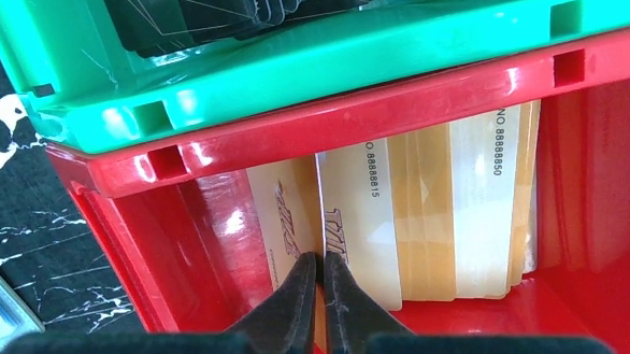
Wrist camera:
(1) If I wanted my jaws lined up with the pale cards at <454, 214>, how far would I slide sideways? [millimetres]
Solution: Something like 51 millimetres right.
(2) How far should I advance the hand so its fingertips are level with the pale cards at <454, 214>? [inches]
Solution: 0.8 inches along the approach axis.
